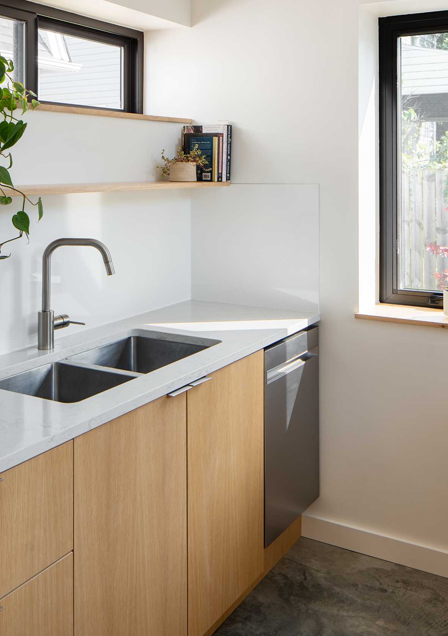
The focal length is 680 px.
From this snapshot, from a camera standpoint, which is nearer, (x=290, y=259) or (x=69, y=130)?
(x=69, y=130)

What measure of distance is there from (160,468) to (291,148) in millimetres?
1509

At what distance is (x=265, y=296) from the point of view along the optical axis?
296 centimetres

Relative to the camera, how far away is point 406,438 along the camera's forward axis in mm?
2706

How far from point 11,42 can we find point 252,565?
205 cm

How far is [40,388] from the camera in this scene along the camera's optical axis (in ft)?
7.19

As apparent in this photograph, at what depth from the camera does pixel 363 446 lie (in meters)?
2.81

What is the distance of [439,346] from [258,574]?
1.09 m

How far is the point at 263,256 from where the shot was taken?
2941 mm

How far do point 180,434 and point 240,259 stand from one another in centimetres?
121

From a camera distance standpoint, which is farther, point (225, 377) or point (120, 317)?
point (120, 317)

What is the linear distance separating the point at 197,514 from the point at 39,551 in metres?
0.65

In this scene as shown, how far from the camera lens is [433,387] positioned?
263 centimetres

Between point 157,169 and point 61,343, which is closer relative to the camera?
point 61,343

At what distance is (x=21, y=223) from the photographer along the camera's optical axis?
2.06 metres

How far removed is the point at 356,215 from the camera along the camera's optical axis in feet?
8.83

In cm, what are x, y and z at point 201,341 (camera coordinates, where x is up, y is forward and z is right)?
(-8, 243, -8)

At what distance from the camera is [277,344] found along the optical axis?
2521mm

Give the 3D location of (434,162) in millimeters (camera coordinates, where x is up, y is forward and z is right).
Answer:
(631, 2736, 857)

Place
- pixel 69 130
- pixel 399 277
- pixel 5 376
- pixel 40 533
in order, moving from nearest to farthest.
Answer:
pixel 40 533
pixel 5 376
pixel 69 130
pixel 399 277

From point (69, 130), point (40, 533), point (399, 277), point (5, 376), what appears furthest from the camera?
point (399, 277)

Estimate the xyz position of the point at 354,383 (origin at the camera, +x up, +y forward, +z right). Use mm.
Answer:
(-269, 2803, 536)

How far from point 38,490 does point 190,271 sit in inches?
70.6
